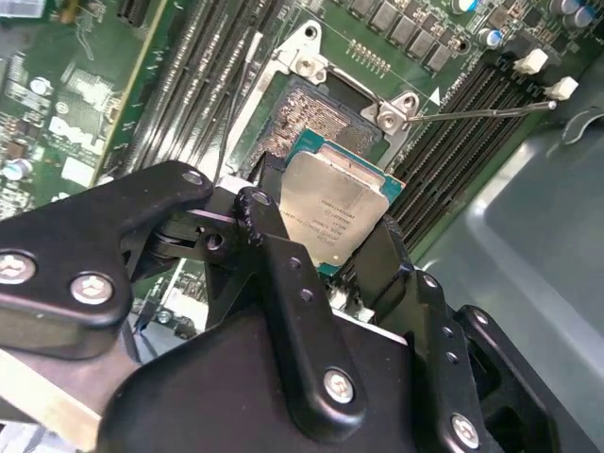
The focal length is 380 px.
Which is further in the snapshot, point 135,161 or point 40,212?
point 135,161

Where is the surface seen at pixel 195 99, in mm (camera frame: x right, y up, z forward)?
(-49, 58, 174)

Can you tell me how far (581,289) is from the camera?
0.443 feet

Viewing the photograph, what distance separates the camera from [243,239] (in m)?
0.103

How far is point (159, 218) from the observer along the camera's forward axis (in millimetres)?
91

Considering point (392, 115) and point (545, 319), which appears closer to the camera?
point (545, 319)

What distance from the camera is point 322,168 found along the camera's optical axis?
14.0 centimetres

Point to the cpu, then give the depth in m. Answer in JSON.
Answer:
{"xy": [332, 200], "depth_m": 0.146}

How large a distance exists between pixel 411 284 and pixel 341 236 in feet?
0.135

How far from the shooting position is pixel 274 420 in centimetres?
6.1

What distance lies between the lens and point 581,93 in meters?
0.174

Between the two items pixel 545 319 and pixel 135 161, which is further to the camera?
pixel 135 161

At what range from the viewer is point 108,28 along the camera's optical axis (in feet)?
0.528

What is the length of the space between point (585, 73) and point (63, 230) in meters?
0.224

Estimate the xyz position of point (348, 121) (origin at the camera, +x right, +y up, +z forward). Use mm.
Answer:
(23, 49, 180)

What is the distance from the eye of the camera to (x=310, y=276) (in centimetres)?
8.8

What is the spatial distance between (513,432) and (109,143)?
0.550 feet

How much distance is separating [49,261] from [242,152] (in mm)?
131
